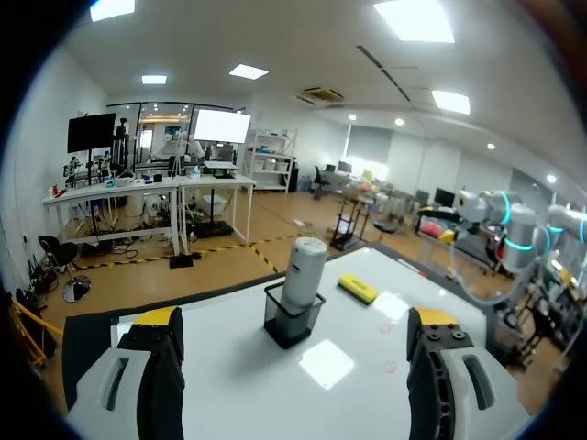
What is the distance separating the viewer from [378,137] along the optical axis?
487.4 cm

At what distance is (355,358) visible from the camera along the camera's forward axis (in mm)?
291

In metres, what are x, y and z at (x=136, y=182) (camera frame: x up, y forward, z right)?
(0.391, 1.256, -1.443)

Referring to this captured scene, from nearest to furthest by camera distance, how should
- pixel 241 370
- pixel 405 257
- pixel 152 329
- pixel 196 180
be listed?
pixel 152 329 → pixel 241 370 → pixel 405 257 → pixel 196 180

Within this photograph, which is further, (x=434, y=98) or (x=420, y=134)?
(x=420, y=134)

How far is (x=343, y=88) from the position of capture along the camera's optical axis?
301.3 centimetres

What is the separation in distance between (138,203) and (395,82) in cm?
462.6

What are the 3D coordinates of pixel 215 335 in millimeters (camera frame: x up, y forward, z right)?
(-197, 291, -151)

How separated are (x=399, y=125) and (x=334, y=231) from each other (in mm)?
3501

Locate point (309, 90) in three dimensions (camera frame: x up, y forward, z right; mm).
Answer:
(2928, 3424, 248)

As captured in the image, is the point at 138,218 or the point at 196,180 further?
the point at 138,218

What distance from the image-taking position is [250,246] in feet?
7.24

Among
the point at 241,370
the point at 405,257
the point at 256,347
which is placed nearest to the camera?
the point at 241,370

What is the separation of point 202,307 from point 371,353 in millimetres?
353

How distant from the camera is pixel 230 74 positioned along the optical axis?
282.6cm

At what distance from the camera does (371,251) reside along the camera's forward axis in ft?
2.44

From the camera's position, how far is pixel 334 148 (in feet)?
19.36

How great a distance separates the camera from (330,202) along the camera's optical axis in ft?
16.71

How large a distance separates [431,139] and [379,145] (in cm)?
158.8

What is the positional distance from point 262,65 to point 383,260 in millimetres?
3477

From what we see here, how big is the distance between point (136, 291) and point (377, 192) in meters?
2.90

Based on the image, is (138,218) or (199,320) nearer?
(199,320)

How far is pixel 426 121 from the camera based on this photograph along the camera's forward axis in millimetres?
3012
